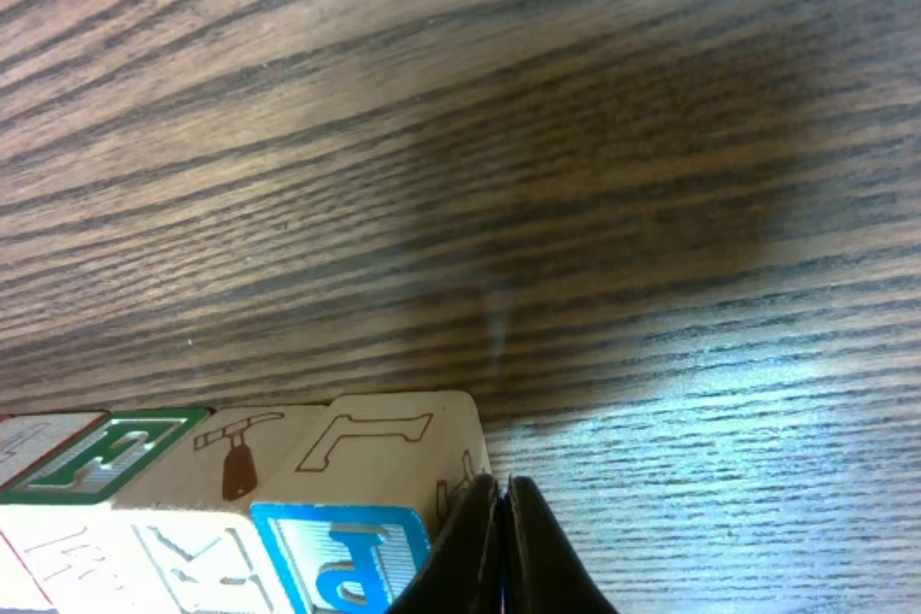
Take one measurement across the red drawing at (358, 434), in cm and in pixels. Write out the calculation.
Real span ≈ 2.1 cm
Endpoints: (311, 449), (424, 414)
Apparent span = √((424 − 311)² + (449 − 414)²) = 118 px
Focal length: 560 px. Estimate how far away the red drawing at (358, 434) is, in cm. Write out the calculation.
Distance = focal length × real span / apparent span = 560 × 2.1 / 118 = 10.0 cm
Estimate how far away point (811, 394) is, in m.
0.092
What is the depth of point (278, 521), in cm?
8.8
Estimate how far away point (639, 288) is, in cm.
9.1
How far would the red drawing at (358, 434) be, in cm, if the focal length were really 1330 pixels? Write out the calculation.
Distance = focal length × real span / apparent span = 1330 × 2.1 / 118 = 23.7 cm
